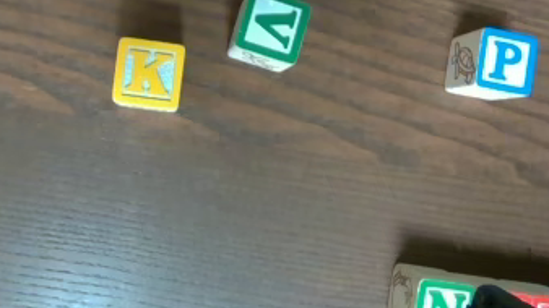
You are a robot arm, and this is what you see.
the spot at pixel (148,287) distance from viewpoint - 26.6 cm
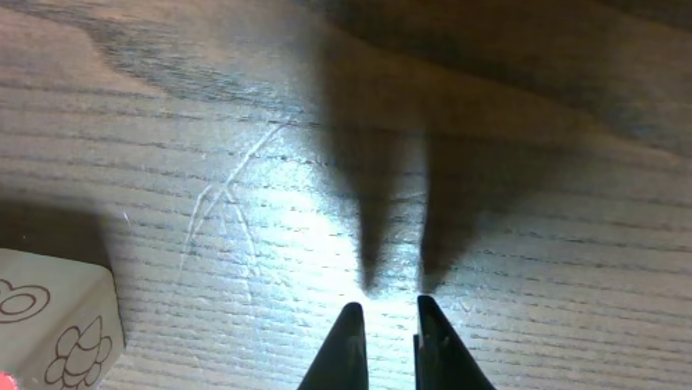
the spot at pixel (531,195) distance from viewpoint - 8.7 cm
